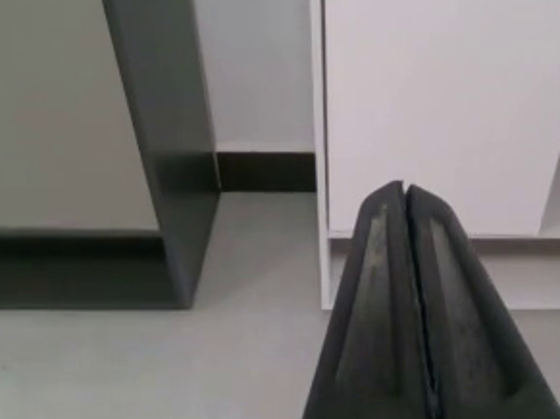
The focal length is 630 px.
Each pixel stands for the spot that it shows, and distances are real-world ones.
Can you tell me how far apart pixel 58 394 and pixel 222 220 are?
324 millimetres

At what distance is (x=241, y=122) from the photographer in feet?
3.087

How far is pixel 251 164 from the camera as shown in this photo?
3.223 ft

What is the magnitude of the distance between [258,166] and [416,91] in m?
0.426

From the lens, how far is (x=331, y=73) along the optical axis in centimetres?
59.5

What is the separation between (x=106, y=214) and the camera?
0.731 meters

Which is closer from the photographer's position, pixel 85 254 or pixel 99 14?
pixel 99 14

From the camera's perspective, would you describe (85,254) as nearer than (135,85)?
No

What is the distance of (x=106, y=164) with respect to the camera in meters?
0.688

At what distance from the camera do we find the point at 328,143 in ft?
2.107

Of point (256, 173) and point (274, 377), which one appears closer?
point (274, 377)

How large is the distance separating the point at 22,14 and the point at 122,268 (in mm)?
358

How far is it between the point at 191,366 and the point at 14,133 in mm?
325

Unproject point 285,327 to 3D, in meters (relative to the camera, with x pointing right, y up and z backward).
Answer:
(0.010, -0.151, -0.790)

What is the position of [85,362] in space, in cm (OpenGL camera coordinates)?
(-23.1, -18.6, -77.8)

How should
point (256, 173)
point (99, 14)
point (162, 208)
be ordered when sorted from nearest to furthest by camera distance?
point (99, 14) < point (162, 208) < point (256, 173)

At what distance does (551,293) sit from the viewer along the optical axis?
29.92 inches

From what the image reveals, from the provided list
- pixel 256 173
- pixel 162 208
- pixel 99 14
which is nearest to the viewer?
pixel 99 14

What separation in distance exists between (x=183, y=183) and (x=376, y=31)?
343mm

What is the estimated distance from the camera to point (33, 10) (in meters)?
0.592

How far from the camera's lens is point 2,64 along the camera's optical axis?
627 mm

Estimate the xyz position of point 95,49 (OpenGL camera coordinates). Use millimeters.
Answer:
(-168, 148, -609)
